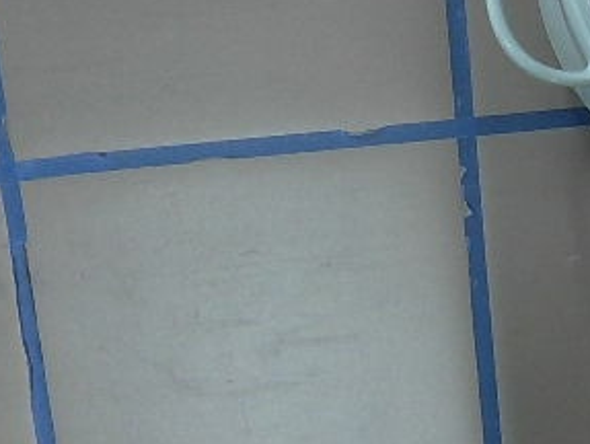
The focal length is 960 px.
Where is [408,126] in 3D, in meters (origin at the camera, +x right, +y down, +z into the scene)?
(0.058, -0.049, 0.491)

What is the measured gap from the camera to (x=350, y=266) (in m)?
0.503

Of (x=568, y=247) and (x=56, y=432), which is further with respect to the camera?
(x=56, y=432)

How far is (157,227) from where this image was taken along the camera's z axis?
516mm

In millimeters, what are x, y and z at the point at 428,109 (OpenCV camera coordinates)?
(68, -57, 489)

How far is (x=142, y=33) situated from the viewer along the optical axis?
19.96 inches

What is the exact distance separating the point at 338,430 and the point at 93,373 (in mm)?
132

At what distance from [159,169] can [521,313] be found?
20.1 centimetres

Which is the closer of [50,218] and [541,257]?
[541,257]

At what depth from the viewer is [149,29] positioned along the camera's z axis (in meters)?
0.506

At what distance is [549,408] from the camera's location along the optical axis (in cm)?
49.4

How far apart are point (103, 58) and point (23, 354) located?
161 millimetres

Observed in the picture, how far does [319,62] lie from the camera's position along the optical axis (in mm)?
495

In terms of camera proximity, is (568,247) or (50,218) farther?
(50,218)

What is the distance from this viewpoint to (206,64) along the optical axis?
504 mm

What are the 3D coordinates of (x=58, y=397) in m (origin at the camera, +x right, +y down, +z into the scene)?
(-0.123, 0.093, 0.534)

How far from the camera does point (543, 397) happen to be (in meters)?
0.494

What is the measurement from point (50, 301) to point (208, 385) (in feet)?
0.305

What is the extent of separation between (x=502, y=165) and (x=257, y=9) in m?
0.147

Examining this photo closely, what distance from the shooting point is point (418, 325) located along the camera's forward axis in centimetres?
50.1

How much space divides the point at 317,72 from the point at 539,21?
11.5cm
